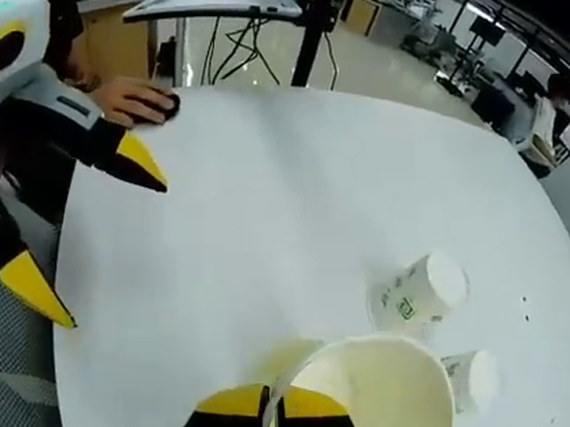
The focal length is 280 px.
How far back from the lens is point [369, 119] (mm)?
Estimated at 496 millimetres.

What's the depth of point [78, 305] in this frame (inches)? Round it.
Roughly 8 inches.

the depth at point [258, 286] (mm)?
249 millimetres.

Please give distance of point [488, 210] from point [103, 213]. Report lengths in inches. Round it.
Roughly 24 inches.

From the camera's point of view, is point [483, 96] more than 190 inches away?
No.

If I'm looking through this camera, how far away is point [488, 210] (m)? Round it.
It's 0.44 metres away.

